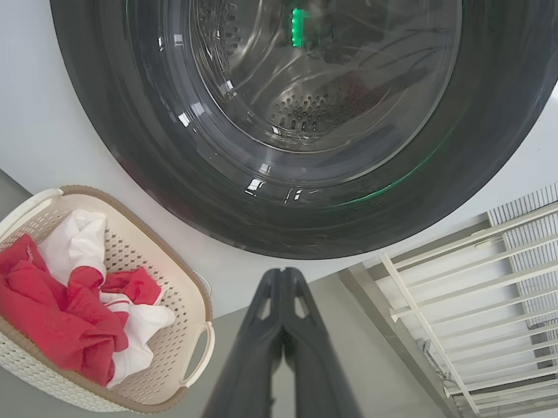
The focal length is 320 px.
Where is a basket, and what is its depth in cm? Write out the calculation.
Position in the image: (150, 390)
Edges: (31, 385), (153, 231)
Span in pixels = sqrt((153 - 31)**2 + (385 - 231)**2) = 196 px
True span ~ 23.5 cm
Distance = focal length * true span / span in pixels = 320 * 23.5 / 196 = 38.4 cm
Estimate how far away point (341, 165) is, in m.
0.417
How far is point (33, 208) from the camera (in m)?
0.340
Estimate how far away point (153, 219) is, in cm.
47.0
